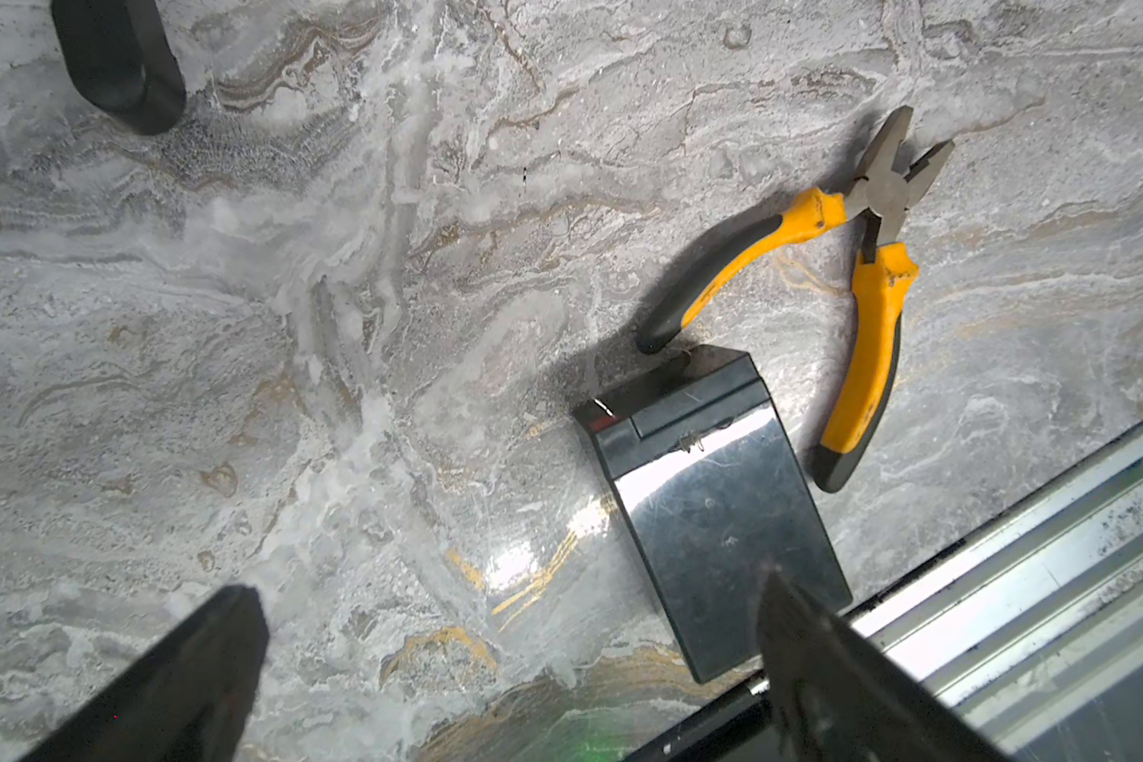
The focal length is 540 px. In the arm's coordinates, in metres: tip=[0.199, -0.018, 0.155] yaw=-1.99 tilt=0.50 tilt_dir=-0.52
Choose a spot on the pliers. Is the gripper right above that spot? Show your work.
Pliers: at (881, 193)
Spot straight below the gripper: (498, 441)
Gap right in the picture ≈ 0.169 m
Gap up in the picture ≈ 0.103 m
Picture right, in the arm's axes = (cos(yaw), sin(yaw)) = (cos(-1.99), sin(-1.99)) = (-0.407, -0.913)
Picture up, in the arm's axes = (-sin(yaw), cos(yaw)) = (0.913, -0.407)
Move = gap right × picture right + gap up × picture up = 0.169 × (-0.407, -0.913) + 0.103 × (0.913, -0.407) = (0.025, -0.196) m
Target = tip + move = (0.199, -0.018) + (0.025, -0.196) = (0.224, -0.214) m
Distance to move = √(0.025² + (-0.196)²) = 0.198 m
Lined up (within 0.02 m)? 0.198 ≥ 0.02, so no
